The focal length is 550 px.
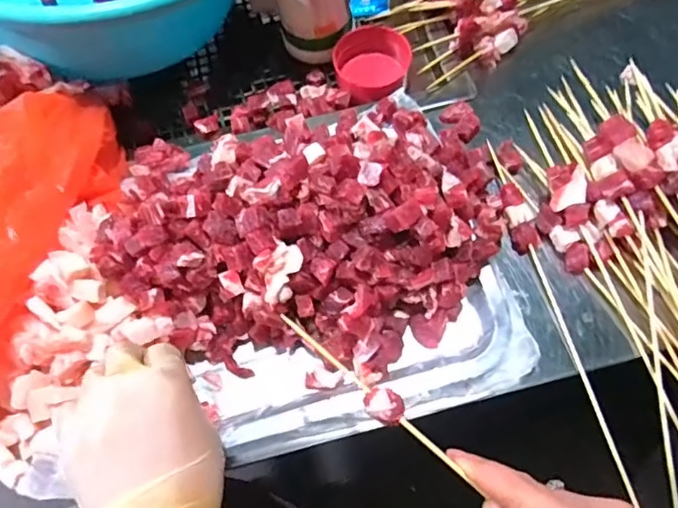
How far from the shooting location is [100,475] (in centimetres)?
27.2

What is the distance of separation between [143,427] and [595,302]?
0.976 ft

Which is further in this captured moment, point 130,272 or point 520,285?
point 520,285

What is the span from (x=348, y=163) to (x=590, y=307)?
194 mm

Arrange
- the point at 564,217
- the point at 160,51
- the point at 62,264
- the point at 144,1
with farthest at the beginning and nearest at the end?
1. the point at 160,51
2. the point at 144,1
3. the point at 564,217
4. the point at 62,264

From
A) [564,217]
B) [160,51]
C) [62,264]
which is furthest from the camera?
[160,51]

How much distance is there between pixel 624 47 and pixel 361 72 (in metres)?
0.222

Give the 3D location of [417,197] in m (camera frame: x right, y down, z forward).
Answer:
(0.048, -0.034, 0.334)

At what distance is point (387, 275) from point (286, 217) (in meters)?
0.072

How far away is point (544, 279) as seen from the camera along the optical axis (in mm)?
379

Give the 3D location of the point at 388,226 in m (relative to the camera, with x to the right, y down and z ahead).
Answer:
(0.030, -0.017, 0.335)

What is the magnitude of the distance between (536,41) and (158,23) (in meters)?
0.316

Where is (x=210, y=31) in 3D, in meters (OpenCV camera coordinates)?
(-0.113, -0.196, 0.480)

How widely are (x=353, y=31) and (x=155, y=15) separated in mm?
167

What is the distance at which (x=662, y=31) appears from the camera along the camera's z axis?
468 mm

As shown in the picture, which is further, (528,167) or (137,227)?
(528,167)

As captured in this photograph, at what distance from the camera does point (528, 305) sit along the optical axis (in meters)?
0.378

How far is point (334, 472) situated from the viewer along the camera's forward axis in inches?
30.44

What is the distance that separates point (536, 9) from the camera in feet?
1.553

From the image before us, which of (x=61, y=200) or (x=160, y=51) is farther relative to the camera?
(x=160, y=51)

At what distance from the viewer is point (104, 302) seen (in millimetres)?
350

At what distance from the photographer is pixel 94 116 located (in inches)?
16.13

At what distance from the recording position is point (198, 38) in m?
0.481
